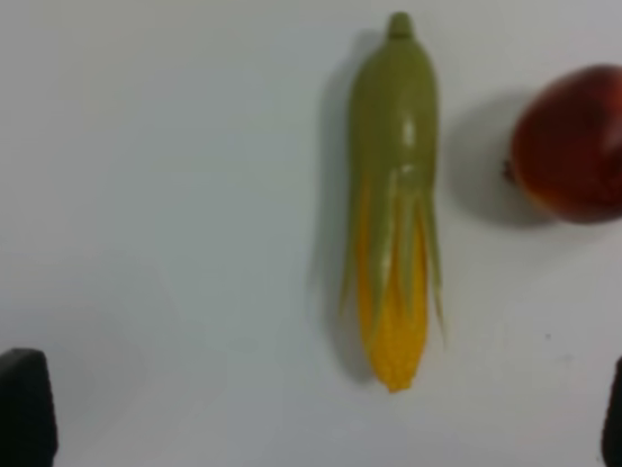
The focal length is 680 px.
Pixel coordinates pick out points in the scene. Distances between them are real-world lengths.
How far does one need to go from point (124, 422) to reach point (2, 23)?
0.25m

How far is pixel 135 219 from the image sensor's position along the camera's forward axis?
39.8cm

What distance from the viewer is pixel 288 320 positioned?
392 mm

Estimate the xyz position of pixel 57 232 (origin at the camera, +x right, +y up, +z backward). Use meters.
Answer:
(-0.148, 0.001, -0.401)

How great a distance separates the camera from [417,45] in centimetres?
35.5

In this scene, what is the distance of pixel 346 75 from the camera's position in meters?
0.39

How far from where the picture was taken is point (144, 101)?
15.62 inches

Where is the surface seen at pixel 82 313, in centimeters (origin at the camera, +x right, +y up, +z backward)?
(-13.3, -4.7, -40.0)

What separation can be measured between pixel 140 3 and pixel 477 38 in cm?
19.4

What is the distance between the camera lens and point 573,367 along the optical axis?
1.240 ft

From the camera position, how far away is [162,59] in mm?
396

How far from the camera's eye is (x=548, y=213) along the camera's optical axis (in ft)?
1.13

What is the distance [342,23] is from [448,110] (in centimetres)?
7.8

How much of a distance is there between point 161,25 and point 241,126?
7.5 cm

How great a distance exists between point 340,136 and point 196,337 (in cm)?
14.2

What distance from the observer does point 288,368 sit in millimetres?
391

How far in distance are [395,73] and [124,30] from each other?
165 mm

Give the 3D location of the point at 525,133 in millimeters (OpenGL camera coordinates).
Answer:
(105, 49, -337)

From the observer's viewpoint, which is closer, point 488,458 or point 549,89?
point 549,89

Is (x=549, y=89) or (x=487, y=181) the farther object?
(x=487, y=181)
